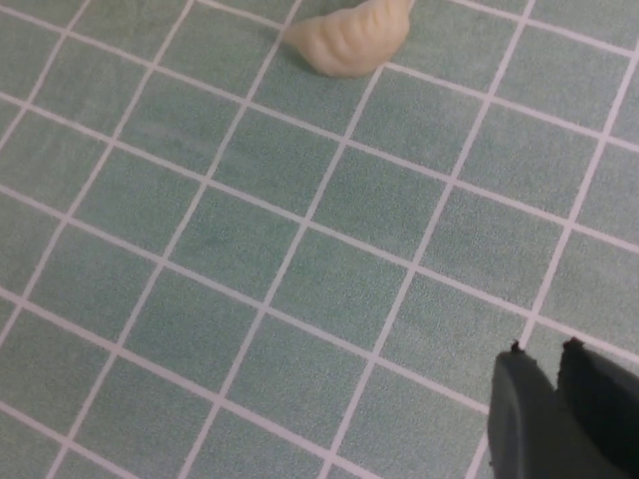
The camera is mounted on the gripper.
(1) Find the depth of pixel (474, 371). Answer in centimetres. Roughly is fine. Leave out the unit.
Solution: 24
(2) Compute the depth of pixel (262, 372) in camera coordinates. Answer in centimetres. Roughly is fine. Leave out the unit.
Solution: 25
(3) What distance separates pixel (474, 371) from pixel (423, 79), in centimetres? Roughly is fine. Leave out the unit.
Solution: 13
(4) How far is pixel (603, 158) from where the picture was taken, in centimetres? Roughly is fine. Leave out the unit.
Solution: 26
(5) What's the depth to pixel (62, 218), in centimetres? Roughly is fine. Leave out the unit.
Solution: 27
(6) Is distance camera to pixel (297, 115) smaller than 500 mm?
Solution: yes
